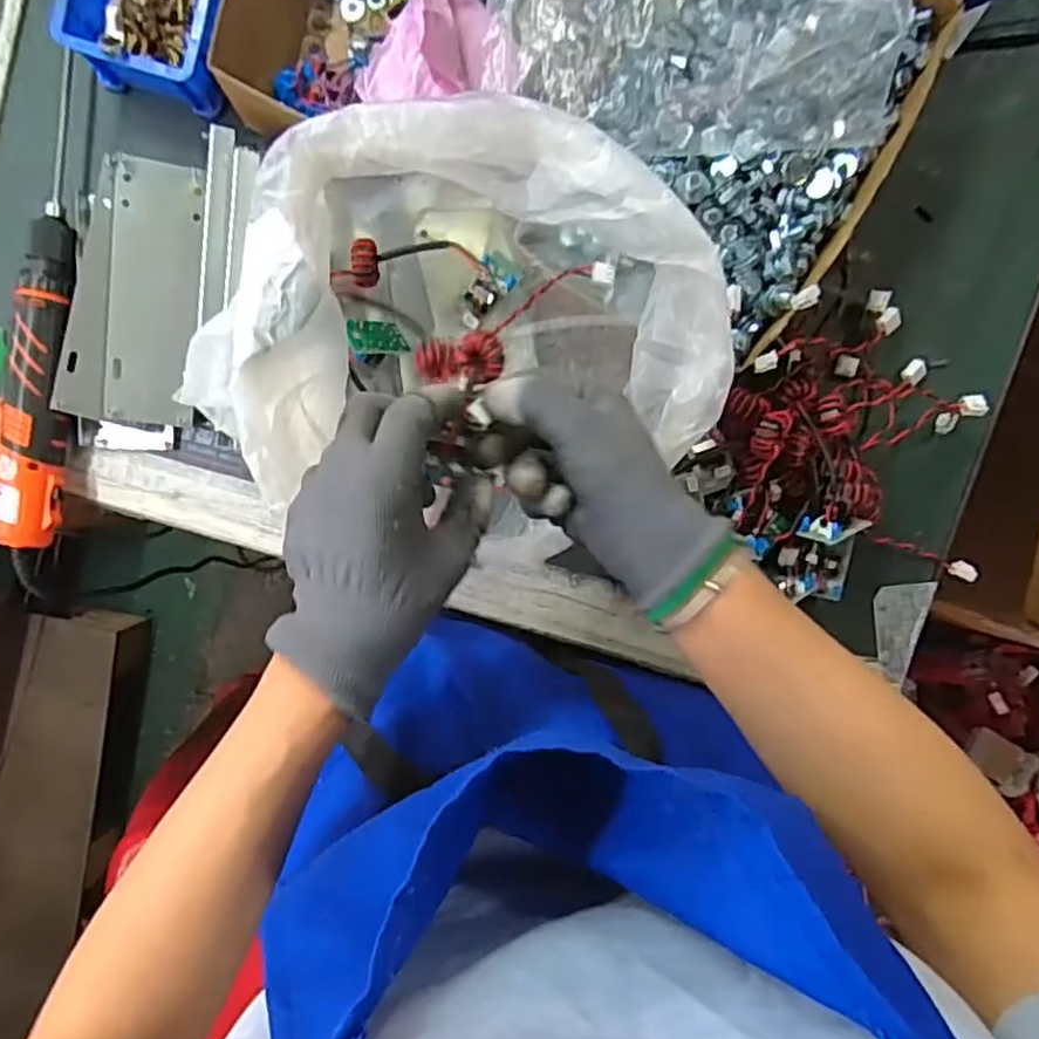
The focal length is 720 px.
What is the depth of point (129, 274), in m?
0.510
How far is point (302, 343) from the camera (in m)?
0.365
